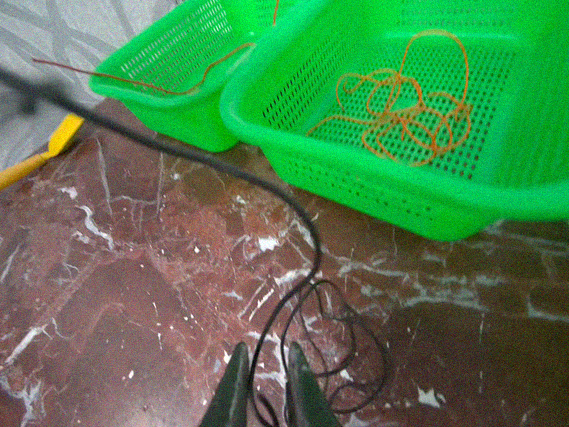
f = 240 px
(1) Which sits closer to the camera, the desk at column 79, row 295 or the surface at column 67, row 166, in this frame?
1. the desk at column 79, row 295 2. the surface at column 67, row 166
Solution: 1. the desk at column 79, row 295
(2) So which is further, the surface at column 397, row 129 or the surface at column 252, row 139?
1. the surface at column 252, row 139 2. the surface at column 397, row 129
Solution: 2. the surface at column 397, row 129
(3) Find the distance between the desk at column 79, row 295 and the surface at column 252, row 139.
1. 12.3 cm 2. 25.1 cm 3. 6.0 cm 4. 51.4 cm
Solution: 2. 25.1 cm
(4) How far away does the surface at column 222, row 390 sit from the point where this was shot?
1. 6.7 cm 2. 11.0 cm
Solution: 1. 6.7 cm
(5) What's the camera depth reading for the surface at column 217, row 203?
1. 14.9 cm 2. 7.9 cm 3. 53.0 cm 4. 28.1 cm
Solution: 4. 28.1 cm
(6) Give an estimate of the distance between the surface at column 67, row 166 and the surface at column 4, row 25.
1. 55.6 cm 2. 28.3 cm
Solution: 2. 28.3 cm
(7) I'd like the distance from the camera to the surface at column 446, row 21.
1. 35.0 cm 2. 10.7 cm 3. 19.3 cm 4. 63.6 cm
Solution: 1. 35.0 cm
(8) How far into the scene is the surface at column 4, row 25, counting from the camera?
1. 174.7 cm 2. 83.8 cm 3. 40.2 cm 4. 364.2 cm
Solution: 3. 40.2 cm
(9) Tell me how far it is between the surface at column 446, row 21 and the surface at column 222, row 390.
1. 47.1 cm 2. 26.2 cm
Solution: 1. 47.1 cm
